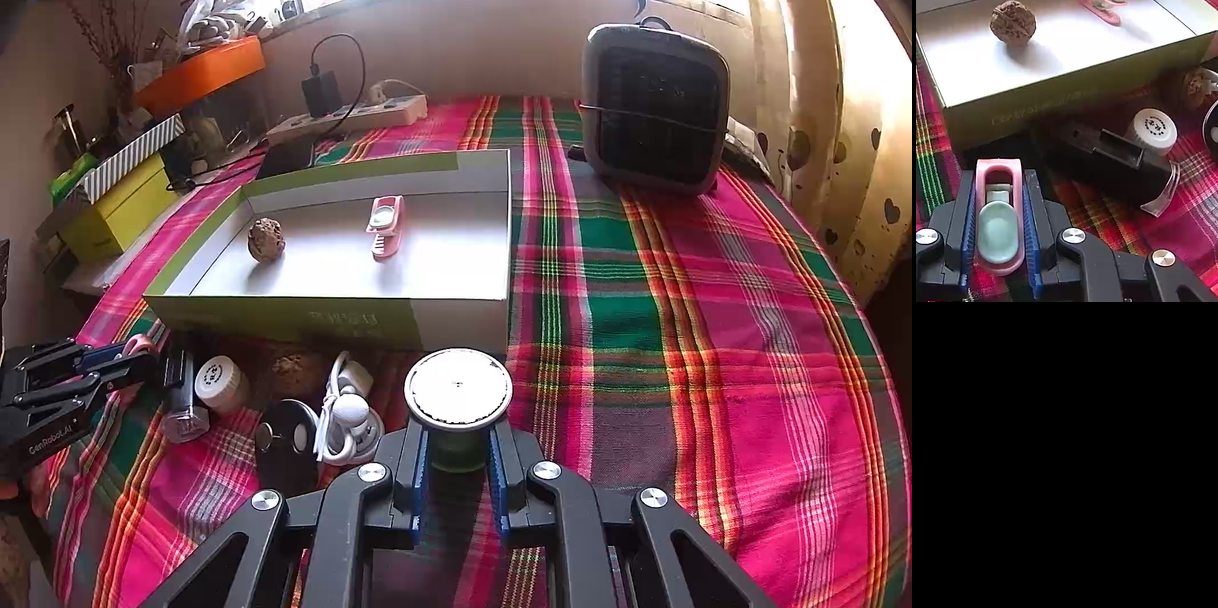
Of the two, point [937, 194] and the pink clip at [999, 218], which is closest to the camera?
The pink clip at [999, 218]
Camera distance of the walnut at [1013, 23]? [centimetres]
~17.9 centimetres
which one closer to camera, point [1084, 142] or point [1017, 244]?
Point [1017, 244]
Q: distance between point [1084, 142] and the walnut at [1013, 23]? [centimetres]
~9.8 centimetres
